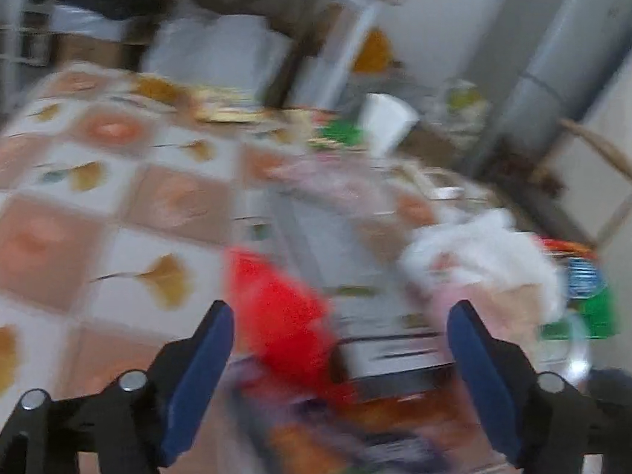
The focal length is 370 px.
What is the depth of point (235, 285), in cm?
17.2
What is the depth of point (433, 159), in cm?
162.8
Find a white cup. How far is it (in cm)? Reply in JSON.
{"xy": [388, 119], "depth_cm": 53.5}
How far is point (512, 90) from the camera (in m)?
1.639
